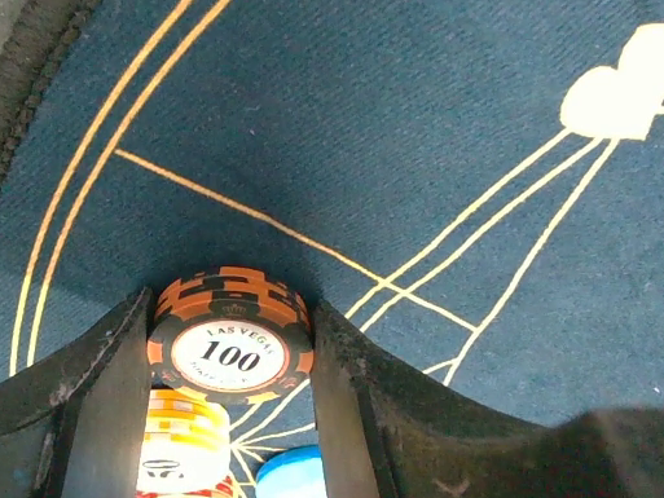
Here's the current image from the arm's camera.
Between point (52, 139) and the orange-black chip at (229, 353), which is nearer the lens?

Point (52, 139).

Between point (394, 414) and the felt mat at (502, 217), which is nearer the lens?

Point (394, 414).

Between point (359, 457) and point (272, 461), which is nearer the lens?

Point (359, 457).

Between point (119, 95) and point (171, 296), which is nearer the lens?

Point (119, 95).

What distance separates point (245, 441) from the camera? Use centimetres.

Approximately 19.2cm.

How distant is the felt mat at (502, 217) from the orange-black chip at (229, 353)? Use centimetres.

Approximately 6.9cm.

How far is it from point (52, 139) over to point (394, 414)? Use centimetres.

Approximately 8.0cm.

